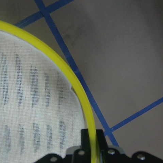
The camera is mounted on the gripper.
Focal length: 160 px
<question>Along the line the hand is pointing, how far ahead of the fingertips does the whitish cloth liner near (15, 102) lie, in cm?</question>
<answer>1.3 cm</answer>
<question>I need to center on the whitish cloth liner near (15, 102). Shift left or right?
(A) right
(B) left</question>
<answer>B</answer>
